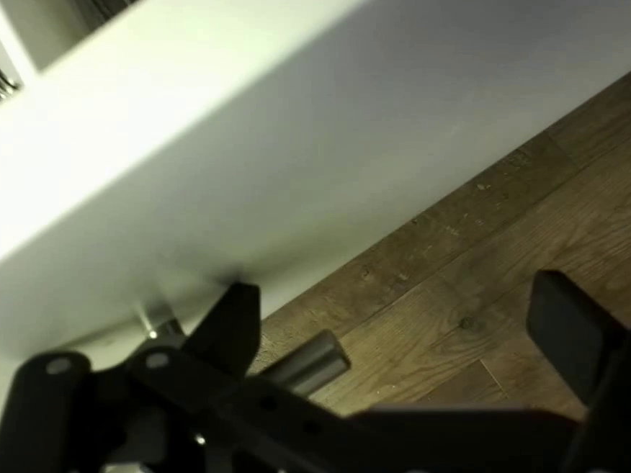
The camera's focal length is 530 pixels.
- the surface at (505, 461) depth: 3.4 in
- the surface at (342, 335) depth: 36.6 in
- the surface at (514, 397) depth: 33.9 in
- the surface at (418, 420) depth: 3.7 in
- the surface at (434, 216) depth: 37.4 in
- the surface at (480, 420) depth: 3.8 in
